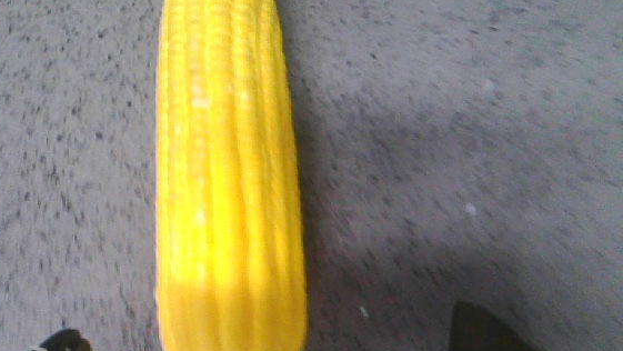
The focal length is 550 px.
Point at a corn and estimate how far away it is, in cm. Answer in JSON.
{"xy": [231, 300], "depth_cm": 16.5}
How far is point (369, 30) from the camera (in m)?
0.231
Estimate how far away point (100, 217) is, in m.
0.215
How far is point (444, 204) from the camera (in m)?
0.218
